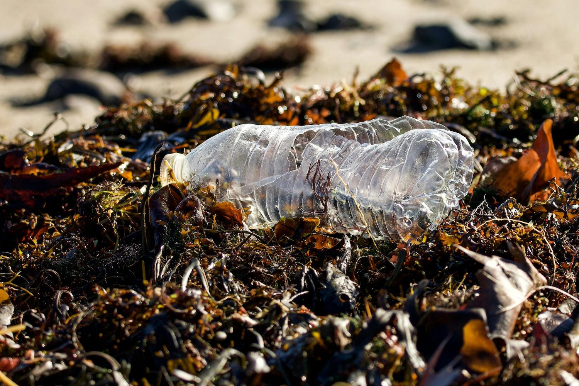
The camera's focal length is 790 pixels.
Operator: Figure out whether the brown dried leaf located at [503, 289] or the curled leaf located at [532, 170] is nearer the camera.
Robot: That would be the brown dried leaf.
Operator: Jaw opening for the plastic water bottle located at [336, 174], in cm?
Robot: 6.8 centimeters wide.
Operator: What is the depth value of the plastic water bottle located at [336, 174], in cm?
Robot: I'd estimate 51.5 centimeters.
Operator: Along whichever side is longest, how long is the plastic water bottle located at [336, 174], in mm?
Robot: It measures roughly 202 millimeters.
